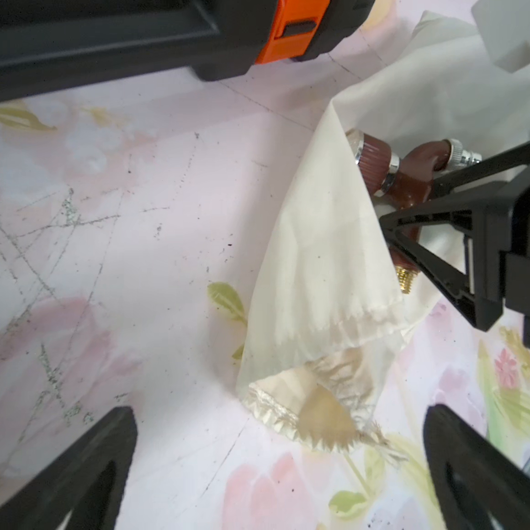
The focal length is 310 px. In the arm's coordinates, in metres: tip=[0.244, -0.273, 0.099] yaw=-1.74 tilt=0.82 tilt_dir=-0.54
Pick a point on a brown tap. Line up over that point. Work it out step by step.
Brown tap: at (412, 167)
Where the gripper would land: (224, 387)
Offset right in the picture ~ 0.111 m
Offset up in the picture ~ 0.127 m
Picture right, in the arm's axes = (cos(yaw), sin(yaw)) = (cos(-1.74), sin(-1.74)) = (-0.168, -0.986)
Picture up, in the arm's axes = (-sin(yaw), cos(yaw)) = (0.986, -0.168)
Move = offset right * picture right + offset up * picture up = 0.111 * (-0.168, -0.986) + 0.127 * (0.986, -0.168) = (0.107, -0.131) m
Goal = tip + move = (0.244, -0.273) + (0.107, -0.131) = (0.351, -0.404) m
Distance to move = sqrt(0.107**2 + (-0.131)**2) = 0.169 m
Lined up before moving (within 0.02 m)? 0.169 >= 0.02, so no
